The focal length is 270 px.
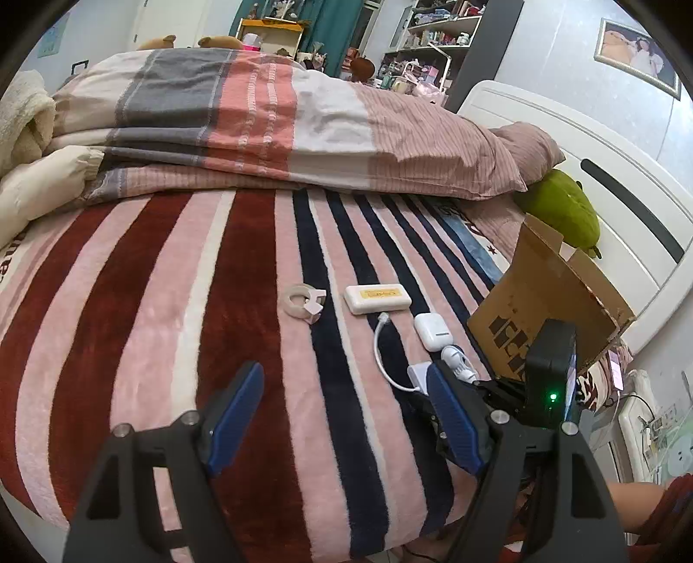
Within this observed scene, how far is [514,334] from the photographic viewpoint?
268 mm

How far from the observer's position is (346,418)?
205mm

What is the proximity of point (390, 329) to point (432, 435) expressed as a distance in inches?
5.07

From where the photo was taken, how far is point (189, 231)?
30.9 cm

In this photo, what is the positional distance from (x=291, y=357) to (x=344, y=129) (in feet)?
1.445

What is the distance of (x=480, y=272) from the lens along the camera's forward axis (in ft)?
1.557

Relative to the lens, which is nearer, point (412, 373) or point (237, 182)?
point (412, 373)

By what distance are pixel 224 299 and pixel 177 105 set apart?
376mm

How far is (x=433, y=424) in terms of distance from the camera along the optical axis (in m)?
0.215

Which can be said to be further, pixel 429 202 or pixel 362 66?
pixel 362 66

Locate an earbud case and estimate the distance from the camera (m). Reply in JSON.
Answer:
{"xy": [432, 331], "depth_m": 0.296}

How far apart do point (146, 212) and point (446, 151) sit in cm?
60.6

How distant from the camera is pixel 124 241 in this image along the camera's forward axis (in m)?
0.254

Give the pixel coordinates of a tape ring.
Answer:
(302, 297)

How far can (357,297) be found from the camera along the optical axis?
299 millimetres

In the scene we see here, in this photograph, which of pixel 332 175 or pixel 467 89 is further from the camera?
pixel 467 89

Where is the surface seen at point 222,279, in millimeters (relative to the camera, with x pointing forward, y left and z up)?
(270, 135, 14)

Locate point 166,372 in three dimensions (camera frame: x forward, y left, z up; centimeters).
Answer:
(17.8, 14.9, -6.6)

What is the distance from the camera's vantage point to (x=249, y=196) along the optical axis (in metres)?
0.421

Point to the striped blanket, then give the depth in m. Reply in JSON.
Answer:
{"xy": [173, 302], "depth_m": 0.227}
